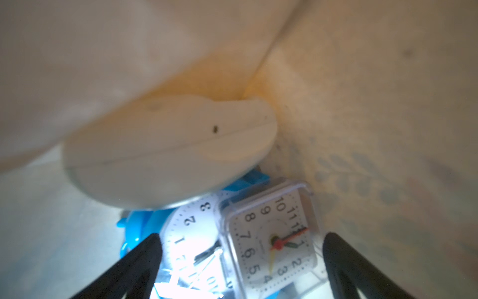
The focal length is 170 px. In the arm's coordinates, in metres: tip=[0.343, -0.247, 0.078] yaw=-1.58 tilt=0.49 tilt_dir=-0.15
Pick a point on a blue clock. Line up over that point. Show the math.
Blue clock: at (141, 223)
Going straight down, the gripper lands at: (240, 233)
Error right in the picture ≈ -0.076 m
Error up in the picture ≈ -0.004 m
Picture right, in the arm's axes = (cos(yaw), sin(yaw)) = (cos(-1.58), sin(-1.58)) = (-0.009, -1.000)
Picture up, in the arm's axes = (-sin(yaw), cos(yaw)) = (1.000, -0.009)
Move = error right * picture right + error up * picture up = -0.076 * (-0.009, -1.000) + (-0.004) * (1.000, -0.009) = (-0.003, 0.076) m
Target = tip + move = (0.343, -0.247) + (-0.003, 0.076) = (0.340, -0.171) m
Length of the move = sqrt((-0.003)^2 + 0.076^2) = 0.076 m
Lined up before the move (within 0.02 m)? 0.076 >= 0.02, so no
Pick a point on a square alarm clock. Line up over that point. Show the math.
Square alarm clock: at (269, 240)
Going straight down, the gripper lands at: (240, 233)
Error right in the picture ≈ 0.019 m
Error up in the picture ≈ -0.006 m
Picture right, in the arm's axes = (cos(yaw), sin(yaw)) = (cos(-1.58), sin(-1.58)) = (-0.009, -1.000)
Picture up, in the arm's axes = (-sin(yaw), cos(yaw)) = (1.000, -0.009)
Move = error right * picture right + error up * picture up = 0.019 * (-0.009, -1.000) + (-0.006) * (1.000, -0.009) = (-0.006, -0.019) m
Target = tip + move = (0.343, -0.247) + (-0.006, -0.019) = (0.337, -0.266) m
Length of the move = sqrt((-0.006)^2 + (-0.019)^2) = 0.01992 m
Lined up before the move (within 0.02 m)? 0.01992 < 0.02, so yes
